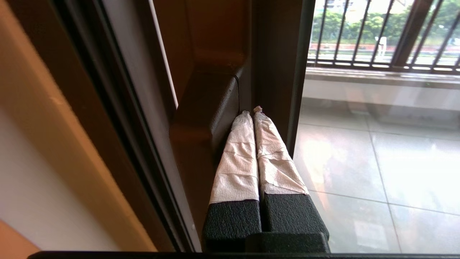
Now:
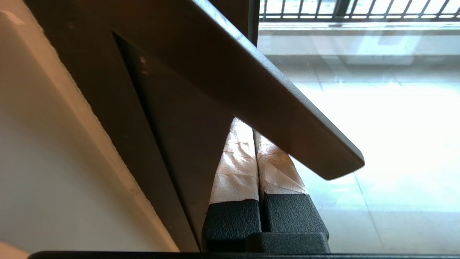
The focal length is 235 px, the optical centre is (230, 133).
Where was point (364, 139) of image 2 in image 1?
[416, 202]
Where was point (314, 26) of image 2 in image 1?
[368, 74]
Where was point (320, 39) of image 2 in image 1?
[374, 87]
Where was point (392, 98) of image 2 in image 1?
[458, 159]
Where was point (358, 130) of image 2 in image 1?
[408, 190]
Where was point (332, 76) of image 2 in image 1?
[384, 127]
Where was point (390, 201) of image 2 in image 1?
out of view
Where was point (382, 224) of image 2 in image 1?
out of view
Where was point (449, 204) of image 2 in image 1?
out of view
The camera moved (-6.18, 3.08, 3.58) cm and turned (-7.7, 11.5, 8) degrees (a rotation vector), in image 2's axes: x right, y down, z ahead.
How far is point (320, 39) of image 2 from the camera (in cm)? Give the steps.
Match in image 1: (374, 87)
Lens distortion: small
Corrected for the turn = (374, 87) rotated by (7.7, -11.5, -8) degrees = (311, 43)
Parallax in x = 311 − 320 = -9 px, too small to triangulate
Depth by eye ≈ 195.1 cm
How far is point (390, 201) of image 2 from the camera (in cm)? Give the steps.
Match in image 1: out of view, so can't triangulate
Depth by eye ≈ 119.8 cm
